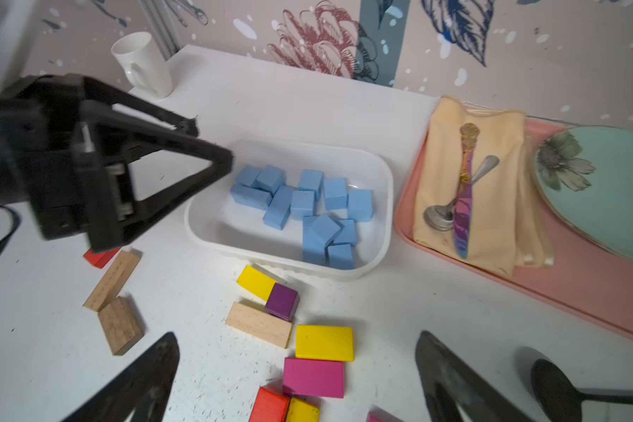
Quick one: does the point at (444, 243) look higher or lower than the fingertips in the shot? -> Higher
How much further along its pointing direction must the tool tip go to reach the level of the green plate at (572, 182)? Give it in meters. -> 0.23
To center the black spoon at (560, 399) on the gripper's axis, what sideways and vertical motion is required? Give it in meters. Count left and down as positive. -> -0.23, 0.15
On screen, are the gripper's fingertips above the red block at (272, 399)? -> Yes
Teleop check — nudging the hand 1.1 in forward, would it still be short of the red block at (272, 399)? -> Yes
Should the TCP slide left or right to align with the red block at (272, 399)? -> left
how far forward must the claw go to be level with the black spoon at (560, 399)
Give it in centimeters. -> 6
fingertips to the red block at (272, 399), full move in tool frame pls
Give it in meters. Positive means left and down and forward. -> 0.02, 0.16, 0.06
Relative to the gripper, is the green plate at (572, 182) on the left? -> No
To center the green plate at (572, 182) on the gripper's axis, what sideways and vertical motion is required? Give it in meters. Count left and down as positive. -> -0.36, 0.02
